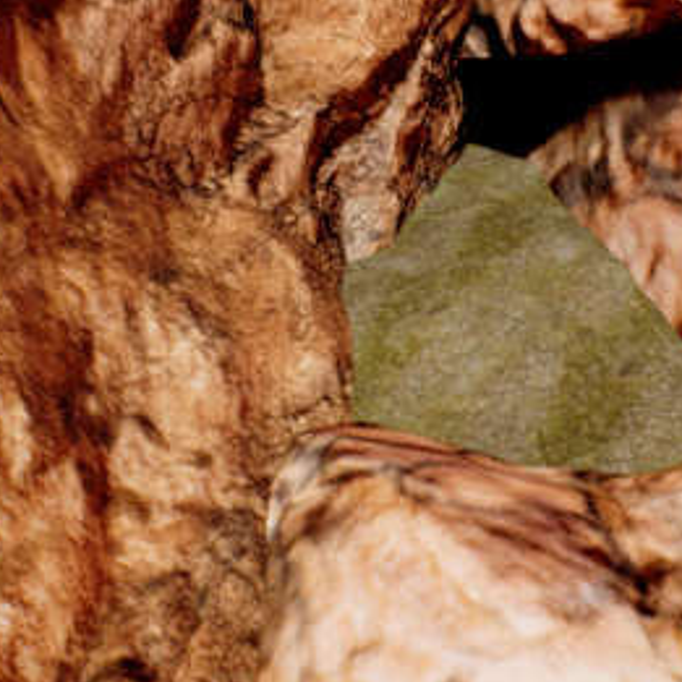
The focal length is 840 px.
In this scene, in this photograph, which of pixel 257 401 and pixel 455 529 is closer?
pixel 455 529

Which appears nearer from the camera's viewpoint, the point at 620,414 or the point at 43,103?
the point at 43,103

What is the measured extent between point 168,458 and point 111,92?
3.75 metres

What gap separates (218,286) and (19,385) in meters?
4.13

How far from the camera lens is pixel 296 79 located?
12.1 meters

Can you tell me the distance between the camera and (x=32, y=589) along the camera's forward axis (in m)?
6.31

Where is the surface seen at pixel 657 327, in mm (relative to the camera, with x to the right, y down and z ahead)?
(4778, -240, 12361)

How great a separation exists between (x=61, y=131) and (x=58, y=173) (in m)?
0.45

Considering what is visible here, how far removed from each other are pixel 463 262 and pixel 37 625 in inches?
377

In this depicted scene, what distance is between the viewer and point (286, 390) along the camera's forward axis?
1094cm

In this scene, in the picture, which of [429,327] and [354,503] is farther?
[429,327]

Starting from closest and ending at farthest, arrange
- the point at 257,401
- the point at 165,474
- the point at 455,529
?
the point at 165,474 → the point at 455,529 → the point at 257,401

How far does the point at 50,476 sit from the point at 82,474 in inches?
19.4

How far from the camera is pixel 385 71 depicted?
13.0 metres

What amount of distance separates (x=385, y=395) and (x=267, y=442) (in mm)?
2713

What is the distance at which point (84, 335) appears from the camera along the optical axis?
7.58 meters

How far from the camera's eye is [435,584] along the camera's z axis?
8392mm

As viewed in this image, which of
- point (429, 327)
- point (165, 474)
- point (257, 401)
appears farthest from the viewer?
point (429, 327)

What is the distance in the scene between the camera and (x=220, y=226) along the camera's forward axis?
35.8ft

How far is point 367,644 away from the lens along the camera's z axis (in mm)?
8221

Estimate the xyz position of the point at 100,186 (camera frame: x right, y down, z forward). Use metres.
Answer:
(-2.37, -1.59, 8.46)

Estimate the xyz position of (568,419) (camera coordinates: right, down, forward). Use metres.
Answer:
(3.14, 1.00, 11.55)

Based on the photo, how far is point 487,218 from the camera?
15440 millimetres
